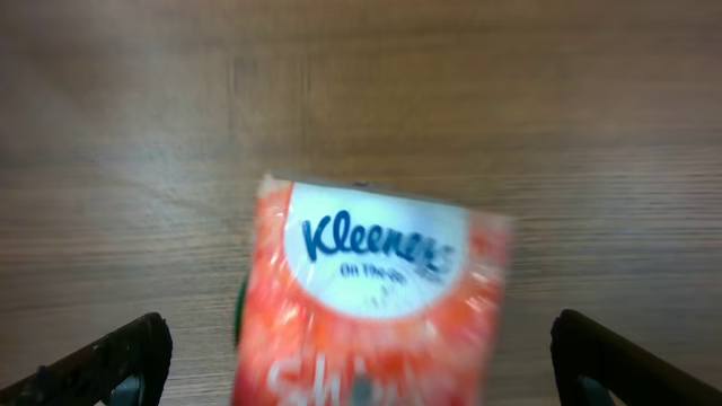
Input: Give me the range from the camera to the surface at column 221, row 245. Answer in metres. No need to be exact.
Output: I'd estimate 0.18 metres.
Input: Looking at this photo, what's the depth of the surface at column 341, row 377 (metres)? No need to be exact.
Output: 0.07 metres from the camera.
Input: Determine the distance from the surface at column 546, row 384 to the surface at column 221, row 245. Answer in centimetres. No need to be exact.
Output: About 18 centimetres, straight-line.
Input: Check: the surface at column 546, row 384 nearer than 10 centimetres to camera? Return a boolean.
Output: False
